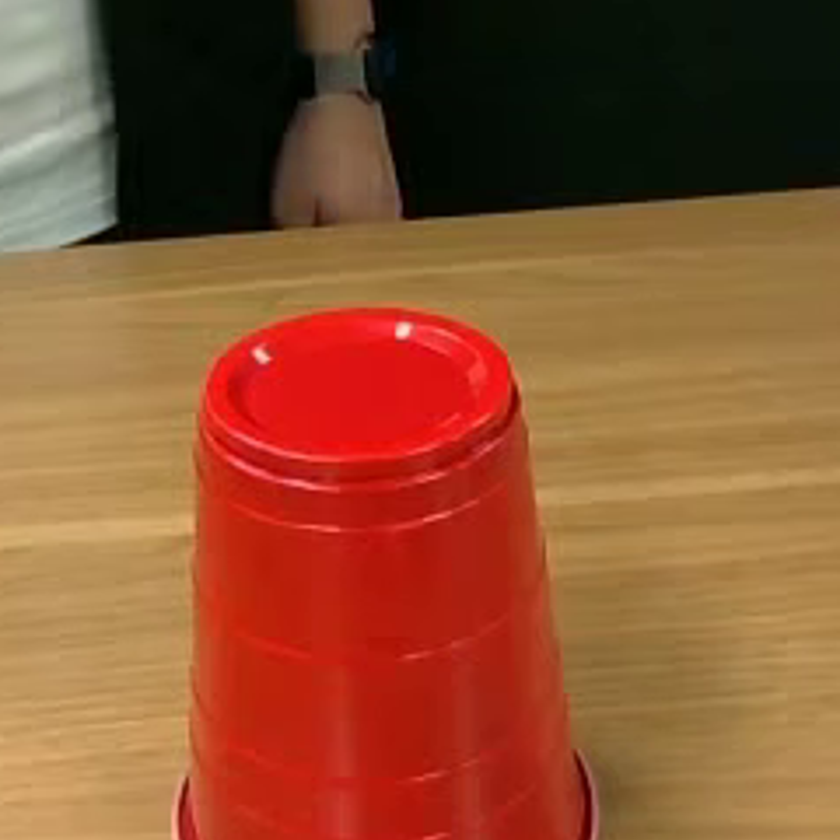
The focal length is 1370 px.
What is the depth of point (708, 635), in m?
0.356
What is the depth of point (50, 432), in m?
0.482
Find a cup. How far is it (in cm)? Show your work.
Location: (390, 792)
Opposite edges: (194, 680), (552, 612)
Apparent span = sqrt((552 - 194)^2 + (680 - 612)^2) = 364 px
True span ≈ 7.3 cm
Distance = focal length * true span / apparent span = 1370 * 7.3 / 364 = 27.5 cm
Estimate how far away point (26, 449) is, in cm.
47.3
